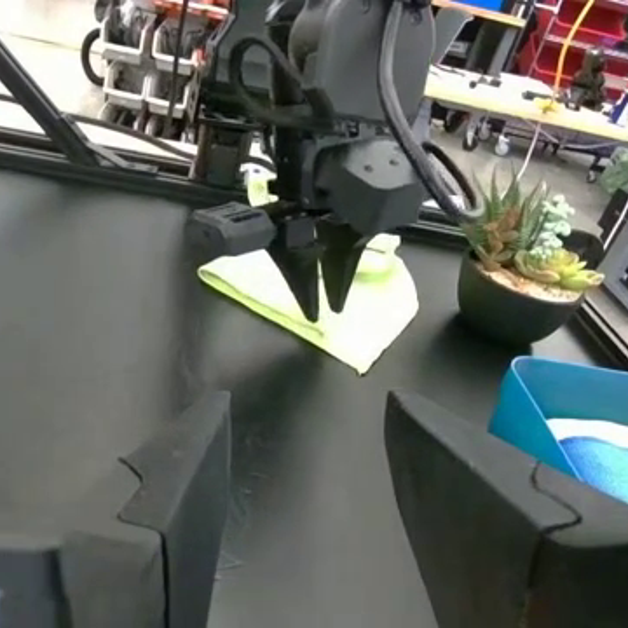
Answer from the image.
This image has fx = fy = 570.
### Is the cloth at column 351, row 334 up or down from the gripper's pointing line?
Down.

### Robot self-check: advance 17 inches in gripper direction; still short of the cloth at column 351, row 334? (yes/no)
No.

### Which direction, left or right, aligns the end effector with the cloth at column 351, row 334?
Right.

